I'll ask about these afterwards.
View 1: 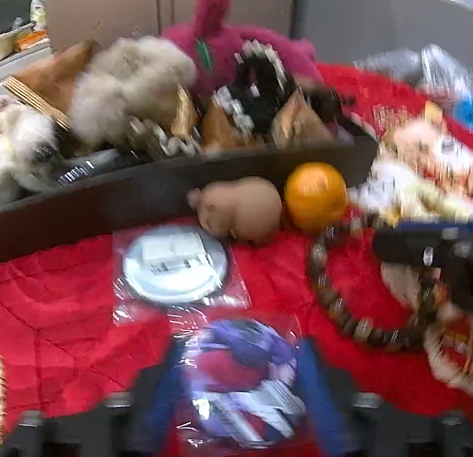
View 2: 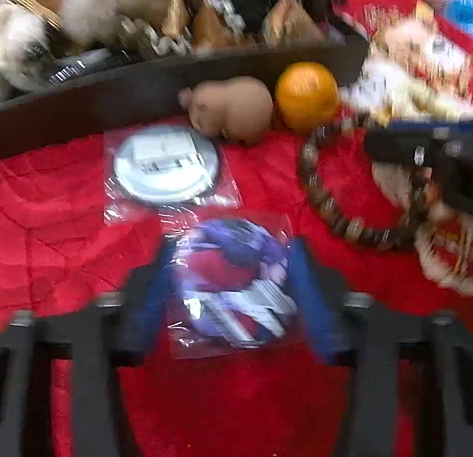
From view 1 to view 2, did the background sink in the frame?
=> No.
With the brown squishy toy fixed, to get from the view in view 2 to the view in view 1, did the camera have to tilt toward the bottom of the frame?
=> No.
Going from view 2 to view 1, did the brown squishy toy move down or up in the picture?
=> Down.
